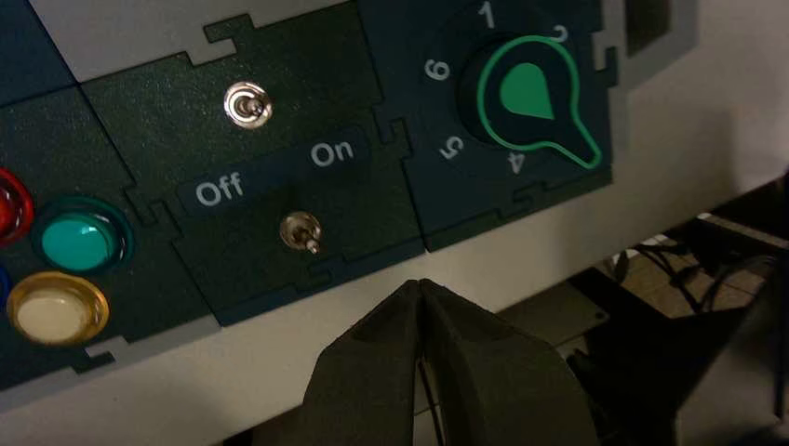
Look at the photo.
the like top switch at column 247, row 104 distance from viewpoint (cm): 15
